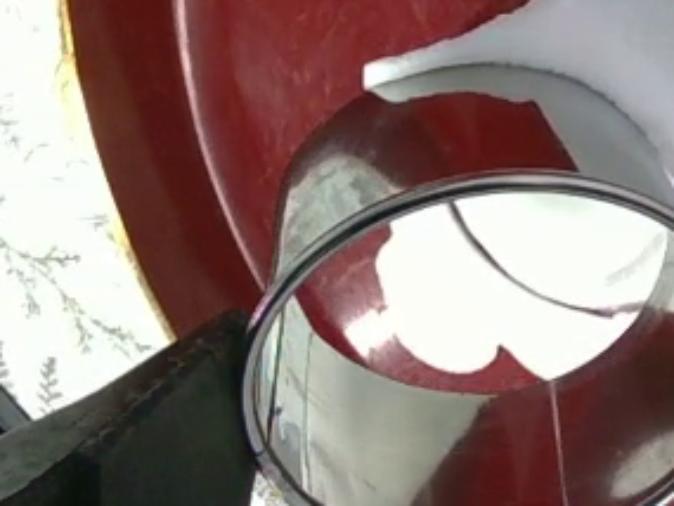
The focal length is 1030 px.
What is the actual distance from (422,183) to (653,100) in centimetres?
4.5

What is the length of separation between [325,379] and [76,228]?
0.145 m

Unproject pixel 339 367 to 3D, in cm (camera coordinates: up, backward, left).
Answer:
(-1.9, -17.1, -0.1)

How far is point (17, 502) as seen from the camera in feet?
0.282

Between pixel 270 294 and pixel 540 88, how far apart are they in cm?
4.8

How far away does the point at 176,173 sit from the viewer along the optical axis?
249 mm

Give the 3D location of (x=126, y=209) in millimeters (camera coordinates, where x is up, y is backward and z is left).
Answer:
(10, -244, 47)

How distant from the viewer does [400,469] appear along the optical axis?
0.527 ft

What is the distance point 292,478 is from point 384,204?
0.146 feet

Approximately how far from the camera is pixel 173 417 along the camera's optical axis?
115 millimetres

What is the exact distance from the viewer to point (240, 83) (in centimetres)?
24.0

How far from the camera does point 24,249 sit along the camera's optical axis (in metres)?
0.305

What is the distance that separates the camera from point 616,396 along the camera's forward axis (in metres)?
0.162

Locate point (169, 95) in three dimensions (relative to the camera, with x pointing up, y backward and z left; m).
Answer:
(0.037, -0.244, 0.038)

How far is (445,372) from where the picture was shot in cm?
24.1

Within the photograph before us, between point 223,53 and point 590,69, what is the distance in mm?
113

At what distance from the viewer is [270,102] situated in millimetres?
238
